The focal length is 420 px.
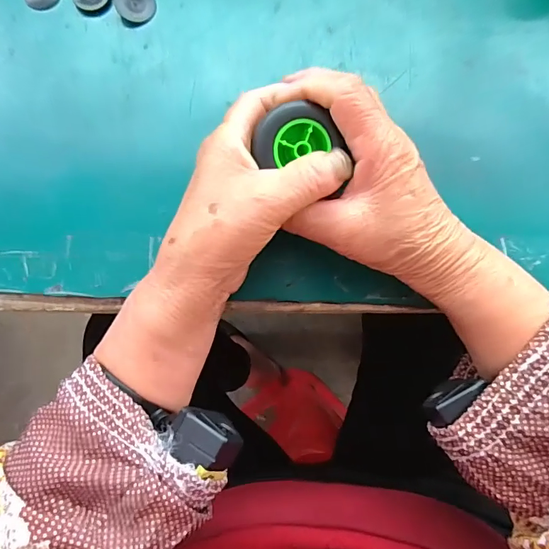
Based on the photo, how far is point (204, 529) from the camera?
0.829 ft

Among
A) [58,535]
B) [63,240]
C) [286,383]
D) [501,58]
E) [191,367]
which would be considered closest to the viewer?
[58,535]

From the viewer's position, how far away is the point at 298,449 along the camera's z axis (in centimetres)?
48.5

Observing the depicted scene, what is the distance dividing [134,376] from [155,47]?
0.23 meters

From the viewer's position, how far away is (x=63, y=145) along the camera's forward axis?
0.919 feet

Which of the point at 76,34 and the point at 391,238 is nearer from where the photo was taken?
the point at 391,238

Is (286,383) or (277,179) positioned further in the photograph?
(286,383)

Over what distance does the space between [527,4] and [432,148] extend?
13.2cm

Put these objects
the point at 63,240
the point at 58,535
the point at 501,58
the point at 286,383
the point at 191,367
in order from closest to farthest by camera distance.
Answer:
1. the point at 58,535
2. the point at 191,367
3. the point at 63,240
4. the point at 501,58
5. the point at 286,383

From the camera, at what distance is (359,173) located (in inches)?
8.56

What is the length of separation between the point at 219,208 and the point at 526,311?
162 mm

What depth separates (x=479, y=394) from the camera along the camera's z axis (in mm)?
221

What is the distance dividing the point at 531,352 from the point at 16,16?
399mm

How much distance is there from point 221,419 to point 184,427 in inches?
0.87

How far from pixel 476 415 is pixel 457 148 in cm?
17.4

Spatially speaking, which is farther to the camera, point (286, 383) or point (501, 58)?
point (286, 383)

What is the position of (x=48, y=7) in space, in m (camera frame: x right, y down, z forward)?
(-0.166, -0.195, 0.307)

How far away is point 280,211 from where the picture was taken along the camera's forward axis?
20.2cm

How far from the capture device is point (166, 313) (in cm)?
20.7

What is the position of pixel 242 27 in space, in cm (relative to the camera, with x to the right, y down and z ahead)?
(-2.3, -17.5, 30.3)

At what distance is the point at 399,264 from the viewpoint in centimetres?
22.4

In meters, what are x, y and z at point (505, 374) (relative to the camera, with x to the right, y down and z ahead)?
(0.117, 0.051, 0.216)

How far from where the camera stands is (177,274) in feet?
0.67
